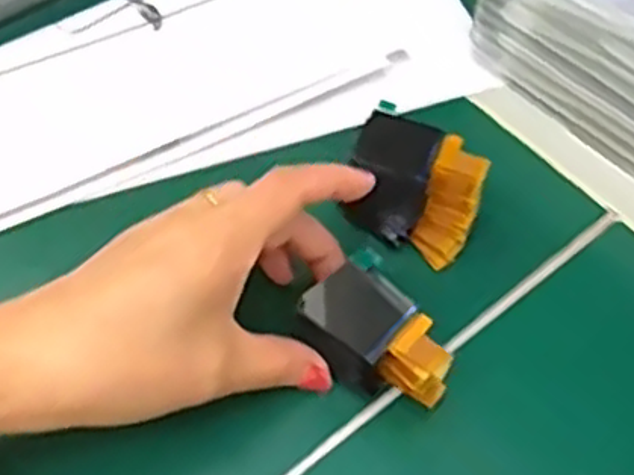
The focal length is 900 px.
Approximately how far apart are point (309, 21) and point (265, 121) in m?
0.083

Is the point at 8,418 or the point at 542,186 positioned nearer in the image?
the point at 8,418

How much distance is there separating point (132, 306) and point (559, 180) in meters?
0.210

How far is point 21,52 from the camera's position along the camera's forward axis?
44.0cm

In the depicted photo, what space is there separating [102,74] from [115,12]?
0.105ft

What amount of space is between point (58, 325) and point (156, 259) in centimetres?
3.7

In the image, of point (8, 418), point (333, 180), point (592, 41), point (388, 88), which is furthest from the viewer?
point (388, 88)

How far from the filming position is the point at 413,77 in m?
0.436

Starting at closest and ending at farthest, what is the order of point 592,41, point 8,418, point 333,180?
1. point 8,418
2. point 333,180
3. point 592,41

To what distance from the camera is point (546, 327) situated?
14.21 inches

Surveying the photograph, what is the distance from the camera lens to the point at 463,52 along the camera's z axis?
1.456 ft

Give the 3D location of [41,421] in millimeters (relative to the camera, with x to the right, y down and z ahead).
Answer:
(-84, 56, 278)

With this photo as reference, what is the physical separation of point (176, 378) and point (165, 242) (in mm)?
45

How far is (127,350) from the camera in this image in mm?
281

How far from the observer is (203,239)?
0.298 meters

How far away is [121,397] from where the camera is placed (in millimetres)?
285

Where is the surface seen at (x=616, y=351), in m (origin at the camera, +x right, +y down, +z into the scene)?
(0.121, 0.046, 0.359)

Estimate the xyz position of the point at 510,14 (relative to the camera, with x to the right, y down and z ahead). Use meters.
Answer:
(0.089, -0.103, 0.411)

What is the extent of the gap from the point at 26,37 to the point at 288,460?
0.830ft

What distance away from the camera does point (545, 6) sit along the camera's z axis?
1.299 feet

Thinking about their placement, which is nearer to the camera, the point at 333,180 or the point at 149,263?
the point at 149,263

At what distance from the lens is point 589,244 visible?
381 millimetres

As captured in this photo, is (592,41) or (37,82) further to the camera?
(37,82)
